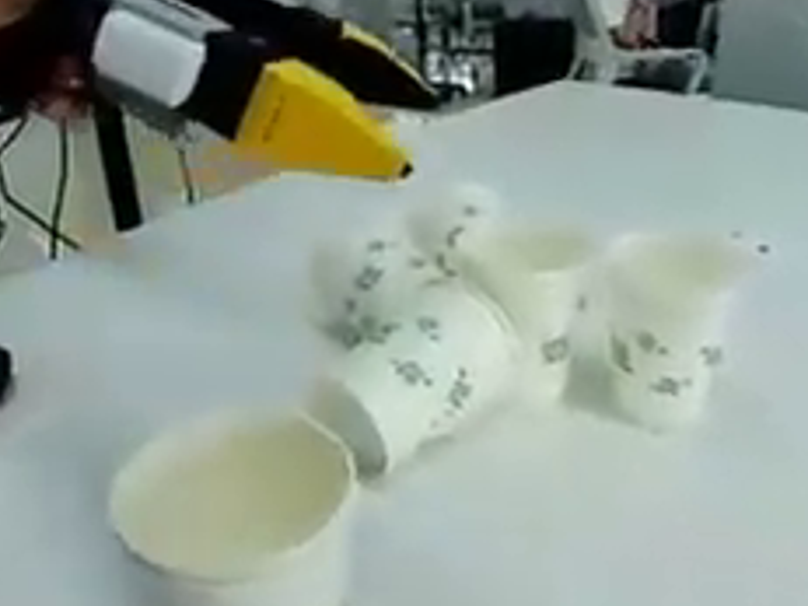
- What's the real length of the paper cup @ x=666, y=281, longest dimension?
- Roughly 99 mm
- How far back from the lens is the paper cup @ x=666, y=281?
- Roughly 334 mm
